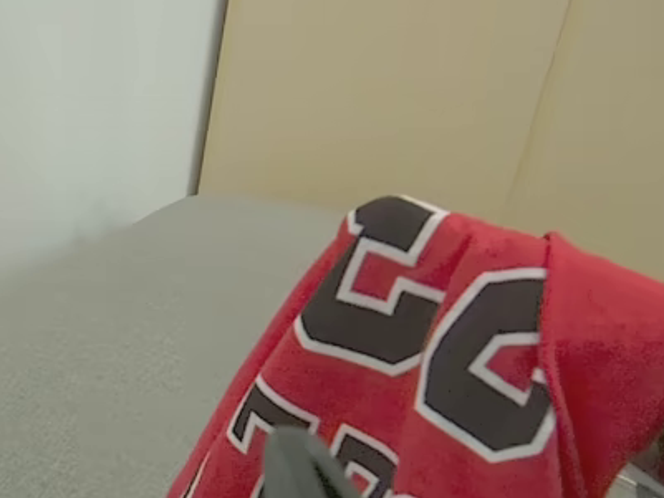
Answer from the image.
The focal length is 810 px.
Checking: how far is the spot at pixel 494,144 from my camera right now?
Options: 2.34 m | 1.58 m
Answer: 1.58 m
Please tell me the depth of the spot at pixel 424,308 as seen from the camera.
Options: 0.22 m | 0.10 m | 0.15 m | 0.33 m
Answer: 0.22 m
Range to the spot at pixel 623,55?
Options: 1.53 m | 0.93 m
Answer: 1.53 m
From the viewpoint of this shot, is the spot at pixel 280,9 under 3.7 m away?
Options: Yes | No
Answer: Yes
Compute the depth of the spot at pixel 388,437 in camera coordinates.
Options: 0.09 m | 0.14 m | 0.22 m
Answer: 0.22 m
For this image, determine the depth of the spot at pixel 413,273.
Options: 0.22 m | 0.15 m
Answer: 0.22 m
